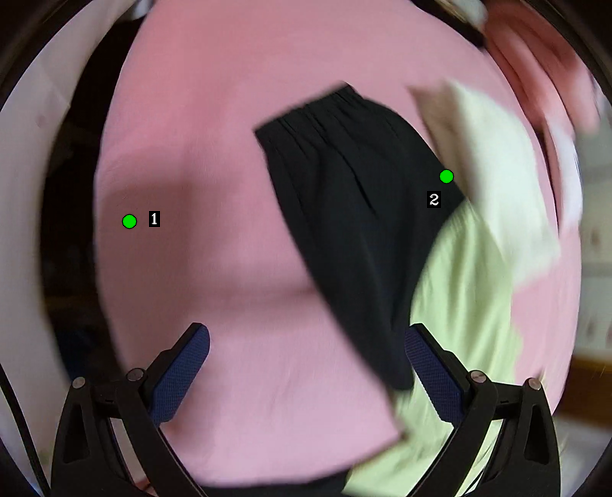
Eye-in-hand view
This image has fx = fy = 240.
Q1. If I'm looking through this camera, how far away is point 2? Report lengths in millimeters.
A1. 175 millimetres.

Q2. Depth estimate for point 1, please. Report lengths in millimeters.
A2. 164 millimetres.

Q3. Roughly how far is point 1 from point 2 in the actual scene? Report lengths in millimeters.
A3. 285 millimetres.

